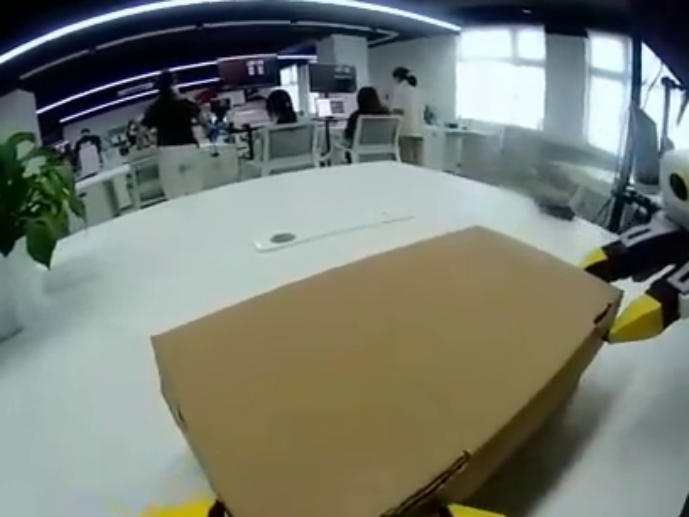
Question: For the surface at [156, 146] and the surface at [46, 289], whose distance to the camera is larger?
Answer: the surface at [156, 146]

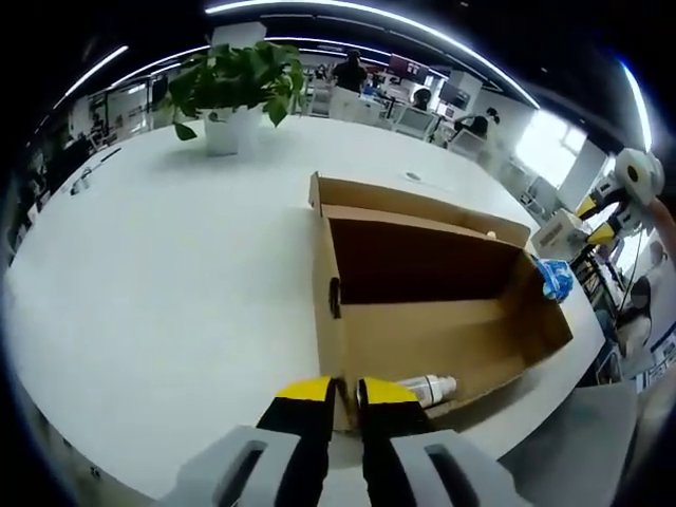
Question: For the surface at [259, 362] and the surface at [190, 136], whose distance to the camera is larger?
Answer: the surface at [190, 136]

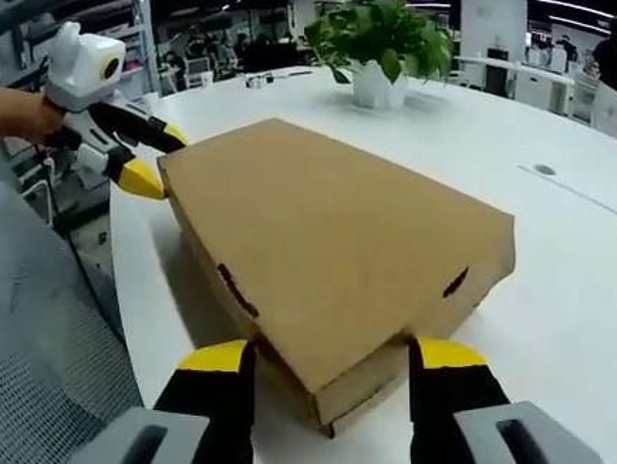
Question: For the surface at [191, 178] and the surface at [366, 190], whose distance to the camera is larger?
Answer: the surface at [191, 178]

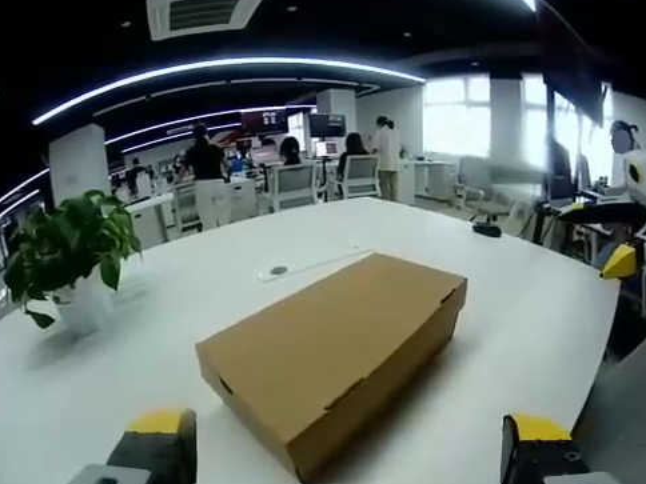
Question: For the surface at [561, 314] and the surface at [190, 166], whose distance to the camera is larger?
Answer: the surface at [190, 166]

